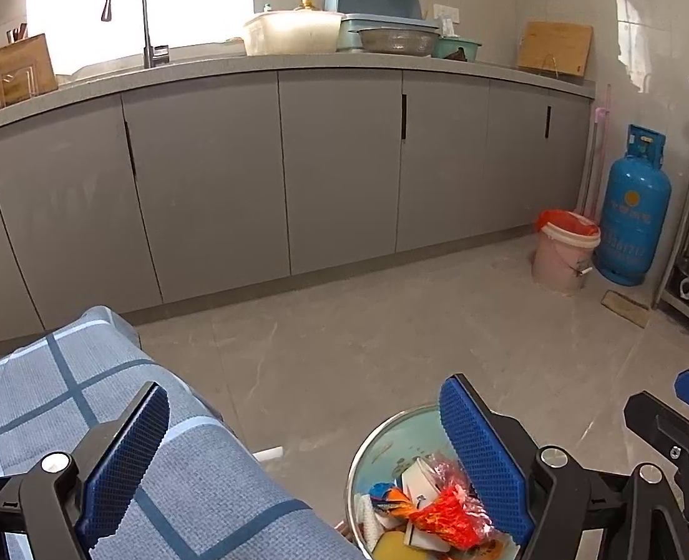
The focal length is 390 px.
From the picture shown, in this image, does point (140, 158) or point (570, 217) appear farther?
point (570, 217)

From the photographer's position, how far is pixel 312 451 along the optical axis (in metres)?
0.788

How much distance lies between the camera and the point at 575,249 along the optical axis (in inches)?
47.60

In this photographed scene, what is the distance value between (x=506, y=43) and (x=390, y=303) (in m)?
1.730

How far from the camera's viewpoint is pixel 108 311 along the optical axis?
45.1 cm

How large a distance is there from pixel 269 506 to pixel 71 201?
98.0 centimetres

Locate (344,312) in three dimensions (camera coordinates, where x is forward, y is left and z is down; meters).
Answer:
(1.222, 0.001, 0.102)

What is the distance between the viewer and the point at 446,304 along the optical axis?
126.7cm

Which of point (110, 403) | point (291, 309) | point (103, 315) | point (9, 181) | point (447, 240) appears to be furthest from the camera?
point (447, 240)

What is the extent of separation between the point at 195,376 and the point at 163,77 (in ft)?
2.603

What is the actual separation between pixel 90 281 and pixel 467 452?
1.158 m

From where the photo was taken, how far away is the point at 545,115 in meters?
1.421

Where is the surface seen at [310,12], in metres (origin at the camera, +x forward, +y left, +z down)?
(0.895, 0.074, -0.753)

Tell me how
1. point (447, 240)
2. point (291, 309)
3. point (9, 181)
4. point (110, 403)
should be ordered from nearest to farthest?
point (110, 403) → point (9, 181) → point (291, 309) → point (447, 240)

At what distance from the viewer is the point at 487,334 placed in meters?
1.134

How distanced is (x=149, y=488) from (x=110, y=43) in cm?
152.3

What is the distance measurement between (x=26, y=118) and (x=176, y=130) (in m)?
0.425

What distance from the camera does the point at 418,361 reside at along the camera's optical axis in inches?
40.96

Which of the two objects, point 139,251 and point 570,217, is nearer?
point 139,251

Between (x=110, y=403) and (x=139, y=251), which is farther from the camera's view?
(x=139, y=251)

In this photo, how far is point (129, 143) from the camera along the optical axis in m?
0.838

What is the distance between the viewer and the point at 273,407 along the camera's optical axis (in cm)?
89.4

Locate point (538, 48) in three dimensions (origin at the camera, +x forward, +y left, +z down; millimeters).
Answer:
(1627, -1097, -1237)
